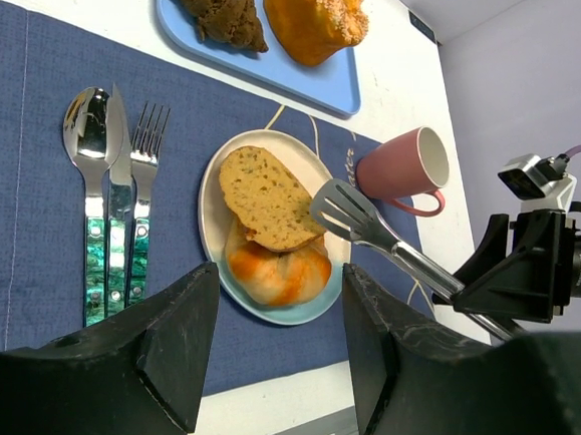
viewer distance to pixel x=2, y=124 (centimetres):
26.7
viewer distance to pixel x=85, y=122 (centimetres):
29.4
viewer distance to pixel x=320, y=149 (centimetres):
50.0
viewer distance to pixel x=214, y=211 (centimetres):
36.4
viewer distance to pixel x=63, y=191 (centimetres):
28.4
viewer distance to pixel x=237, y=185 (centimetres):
35.4
